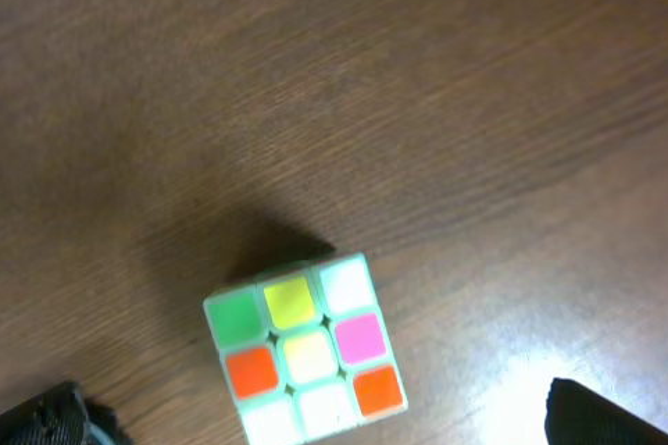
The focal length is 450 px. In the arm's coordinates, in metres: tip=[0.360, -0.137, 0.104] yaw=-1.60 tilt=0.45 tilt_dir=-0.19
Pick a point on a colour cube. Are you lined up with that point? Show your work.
Colour cube: pixel (297, 326)
Spot straight below the gripper: (291, 349)
Gap right in the image ≈ 0.003 m
Gap up in the image ≈ 0.008 m
Image right, in the arm's axes = (cos(yaw), sin(yaw)) = (cos(-1.60), sin(-1.60)) = (-0.029, -1.000)
Image up, in the arm's axes = (-sin(yaw), cos(yaw)) = (1.000, -0.029)
Move = gap right × image right + gap up × image up = 0.003 × (-0.029, -1.000) + 0.008 × (1.000, -0.029) = (0.008, -0.003) m
Goal = tip + move = (0.360, -0.137) + (0.008, -0.003) = (0.368, -0.140) m
Length of the move = √(0.008² + (-0.003)²) = 0.009 m
Lined up (within 0.02 m)? 0.009 < 0.02, so yes
